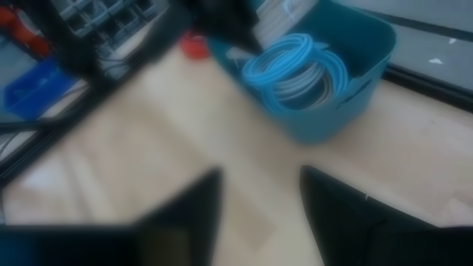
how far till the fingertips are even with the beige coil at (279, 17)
6.7 in more.
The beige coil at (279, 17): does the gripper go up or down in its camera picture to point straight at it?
Shift up, then it points at the beige coil at (279, 17).
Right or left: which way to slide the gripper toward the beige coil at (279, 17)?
Hmm, right.
